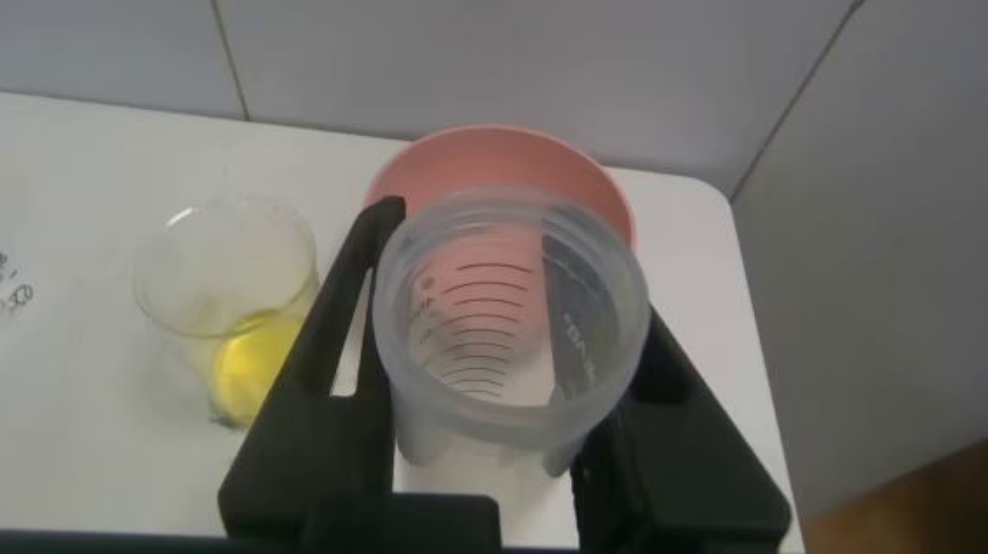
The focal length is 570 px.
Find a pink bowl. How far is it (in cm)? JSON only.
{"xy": [502, 162], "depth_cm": 37.0}
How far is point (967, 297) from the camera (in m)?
0.501
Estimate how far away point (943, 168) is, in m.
0.393
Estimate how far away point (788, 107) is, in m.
0.385
